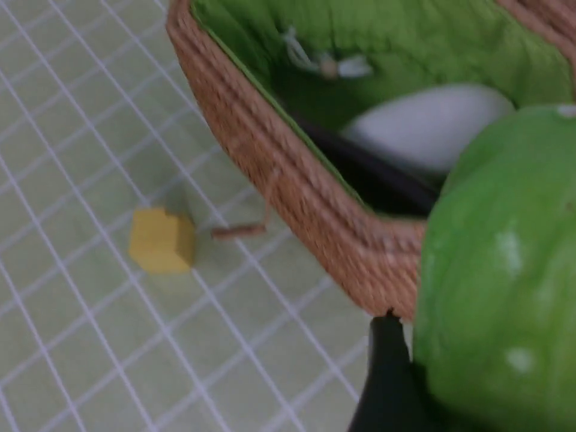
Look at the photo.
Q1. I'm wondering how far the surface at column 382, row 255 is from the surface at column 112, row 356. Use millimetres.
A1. approx. 223 mm

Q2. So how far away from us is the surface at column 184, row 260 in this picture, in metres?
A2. approx. 0.394 m

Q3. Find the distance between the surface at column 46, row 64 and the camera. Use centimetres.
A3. approx. 52.5 cm

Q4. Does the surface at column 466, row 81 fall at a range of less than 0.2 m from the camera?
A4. no

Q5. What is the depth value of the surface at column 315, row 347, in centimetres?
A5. approx. 36.6 cm

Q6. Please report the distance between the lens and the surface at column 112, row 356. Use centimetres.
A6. approx. 38.9 cm

